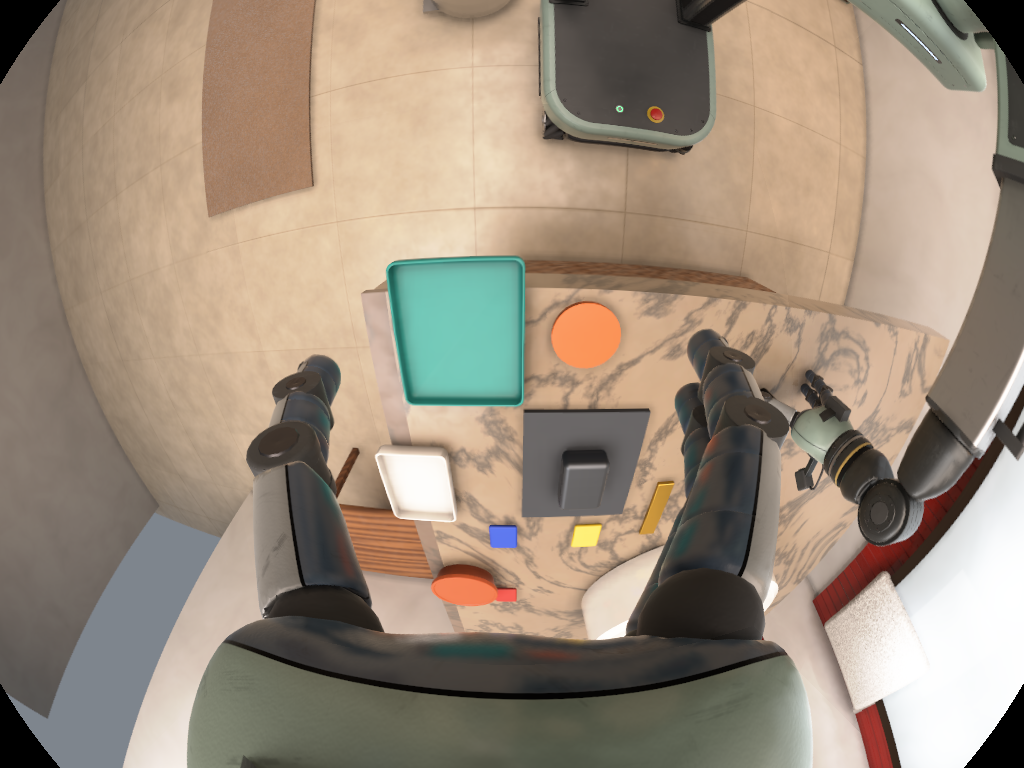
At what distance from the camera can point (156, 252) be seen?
105.4 centimetres

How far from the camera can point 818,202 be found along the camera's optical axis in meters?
0.943

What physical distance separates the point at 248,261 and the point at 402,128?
0.822m

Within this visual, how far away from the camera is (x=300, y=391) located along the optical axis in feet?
0.327

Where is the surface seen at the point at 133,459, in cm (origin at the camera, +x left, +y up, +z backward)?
(343.0, -68.4, -187.2)

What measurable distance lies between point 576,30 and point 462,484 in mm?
1065

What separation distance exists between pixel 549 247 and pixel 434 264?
0.881 m

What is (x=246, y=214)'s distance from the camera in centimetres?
102.9

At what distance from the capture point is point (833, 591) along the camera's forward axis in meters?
0.994

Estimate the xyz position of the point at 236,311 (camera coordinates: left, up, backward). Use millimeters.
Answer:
(1224, 322, -1237)

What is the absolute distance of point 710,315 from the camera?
1.200ft

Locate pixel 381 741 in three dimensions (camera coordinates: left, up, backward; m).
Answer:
(0.011, -0.030, -0.018)

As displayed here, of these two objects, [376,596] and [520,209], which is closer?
[520,209]

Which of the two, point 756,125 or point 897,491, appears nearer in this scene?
point 897,491

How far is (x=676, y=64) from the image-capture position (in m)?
0.599

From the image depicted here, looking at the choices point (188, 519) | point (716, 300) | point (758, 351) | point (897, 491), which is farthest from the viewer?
point (188, 519)

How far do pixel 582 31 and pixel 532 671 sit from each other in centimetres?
108.3

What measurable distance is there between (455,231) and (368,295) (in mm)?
852

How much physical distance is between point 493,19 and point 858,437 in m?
1.376

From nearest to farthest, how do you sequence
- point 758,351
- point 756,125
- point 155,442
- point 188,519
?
point 758,351 < point 756,125 < point 155,442 < point 188,519

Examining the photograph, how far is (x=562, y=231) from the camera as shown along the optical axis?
1.103 metres

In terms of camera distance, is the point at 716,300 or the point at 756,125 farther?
the point at 756,125

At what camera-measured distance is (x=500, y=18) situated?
0.715 metres
